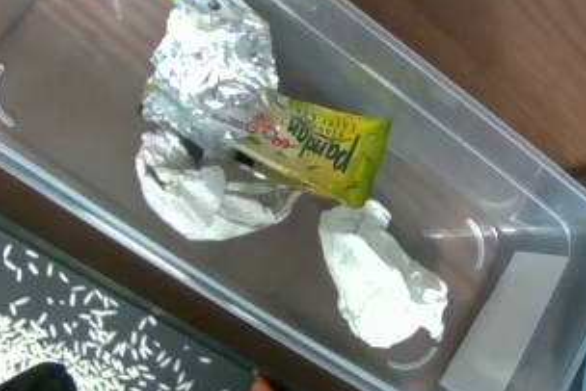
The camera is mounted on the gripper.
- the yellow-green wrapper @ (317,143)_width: 0.068 m
